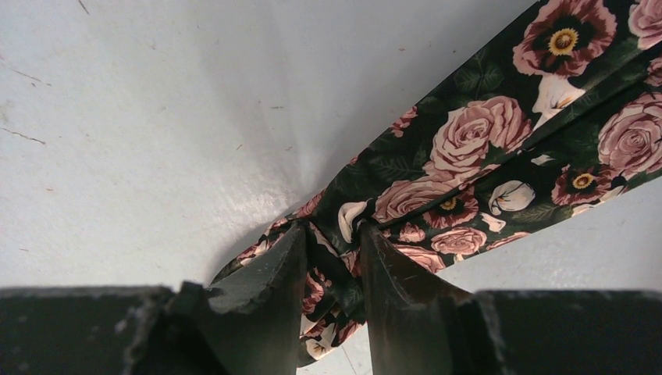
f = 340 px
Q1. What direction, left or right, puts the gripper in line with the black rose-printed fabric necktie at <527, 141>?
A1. Right.

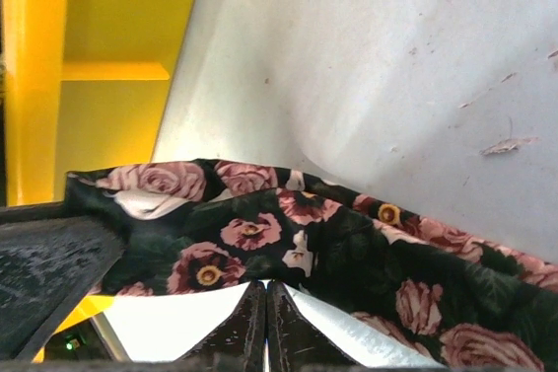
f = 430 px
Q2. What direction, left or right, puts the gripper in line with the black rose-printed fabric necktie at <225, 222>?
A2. Left.

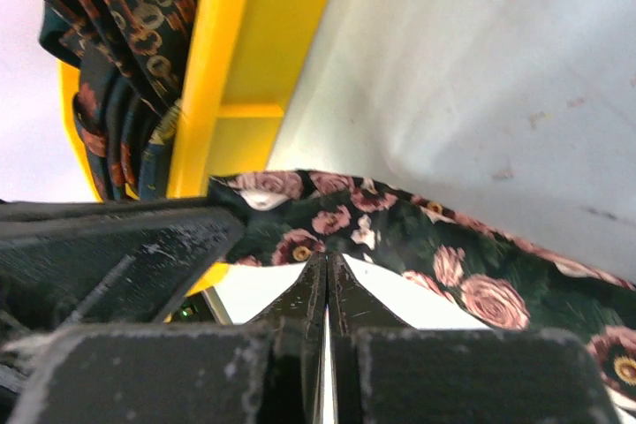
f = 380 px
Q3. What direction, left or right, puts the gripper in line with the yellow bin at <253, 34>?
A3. Left.

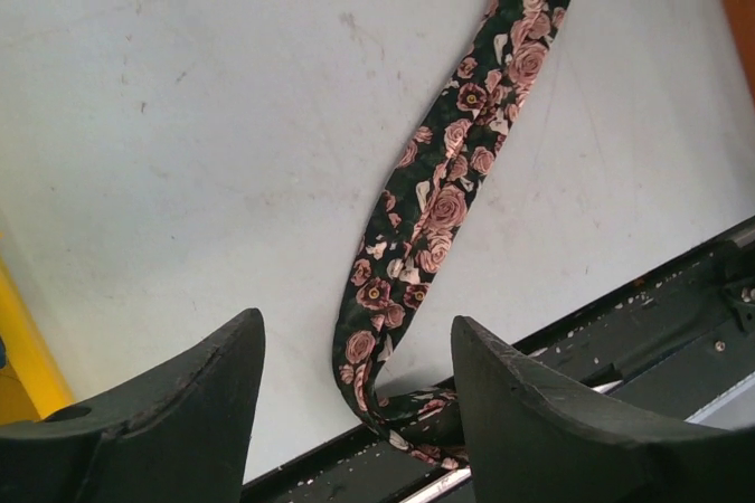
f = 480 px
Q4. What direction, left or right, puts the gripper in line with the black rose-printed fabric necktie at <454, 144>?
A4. Right.

